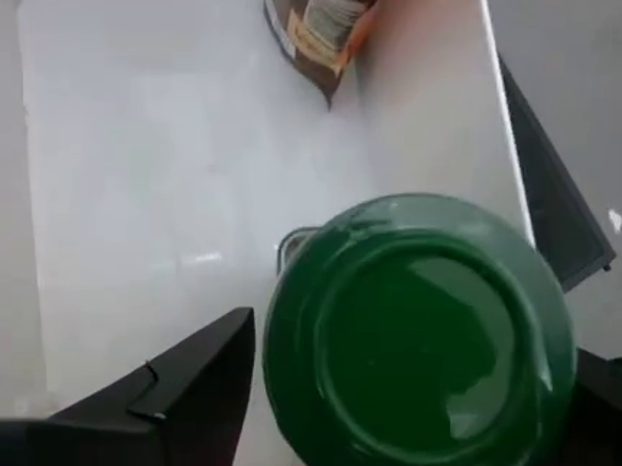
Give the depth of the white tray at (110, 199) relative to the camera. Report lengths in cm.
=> approx. 16.3 centimetres
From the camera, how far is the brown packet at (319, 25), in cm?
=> approx. 14.0 centimetres
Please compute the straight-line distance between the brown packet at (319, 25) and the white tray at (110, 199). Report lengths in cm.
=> approx. 9.1 centimetres
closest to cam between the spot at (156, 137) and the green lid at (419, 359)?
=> the green lid at (419, 359)
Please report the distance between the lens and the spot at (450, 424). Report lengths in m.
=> approx. 0.061 metres
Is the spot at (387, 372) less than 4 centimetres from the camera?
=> no
